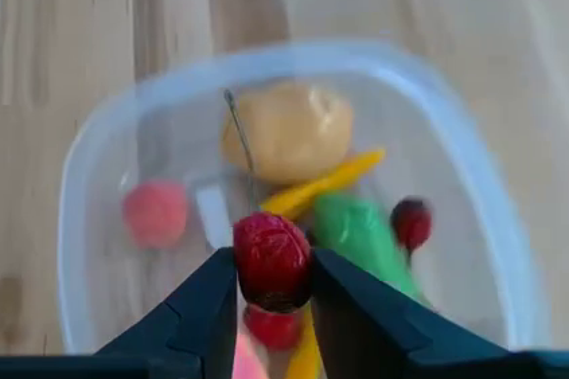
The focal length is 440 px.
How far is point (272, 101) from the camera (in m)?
0.198
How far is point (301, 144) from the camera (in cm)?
19.3
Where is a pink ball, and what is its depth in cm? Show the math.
Pixel: (155, 202)
Opposite edges: (155, 180), (155, 247)
Apparent size = 247 − 180 = 67 px
Actual size ≈ 3.4 cm
Depth = focal length × actual size / apparent size = 440 × 3.4 / 67 = 22.3 cm
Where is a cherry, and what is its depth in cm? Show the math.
Pixel: (272, 245)
Opposite edges: (271, 214), (271, 311)
Apparent size = 311 − 214 = 97 px
Actual size ≈ 2.4 cm
Depth = focal length × actual size / apparent size = 440 × 2.4 / 97 = 10.9 cm
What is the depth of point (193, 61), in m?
0.257
